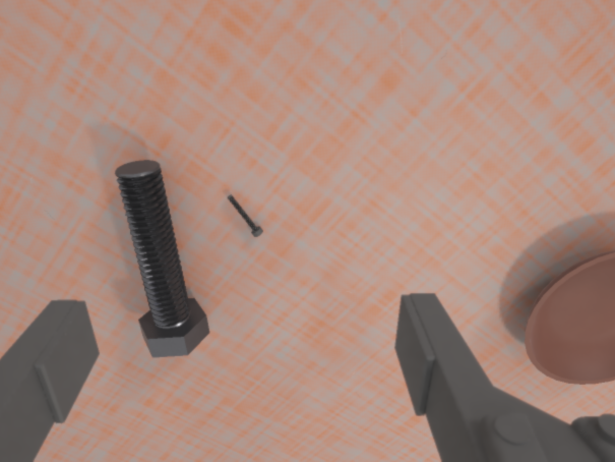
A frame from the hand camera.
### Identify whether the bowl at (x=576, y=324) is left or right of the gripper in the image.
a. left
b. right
b.

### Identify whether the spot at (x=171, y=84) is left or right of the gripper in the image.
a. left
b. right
a.

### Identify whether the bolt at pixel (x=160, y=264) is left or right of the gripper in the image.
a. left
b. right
a.

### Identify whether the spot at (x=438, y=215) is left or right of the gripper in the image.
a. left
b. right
b.

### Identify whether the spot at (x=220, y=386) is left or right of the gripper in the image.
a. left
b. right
a.

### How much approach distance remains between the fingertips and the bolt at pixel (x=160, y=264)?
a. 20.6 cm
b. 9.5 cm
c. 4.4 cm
b.

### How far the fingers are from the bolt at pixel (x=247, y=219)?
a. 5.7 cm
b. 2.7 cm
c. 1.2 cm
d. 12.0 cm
d.

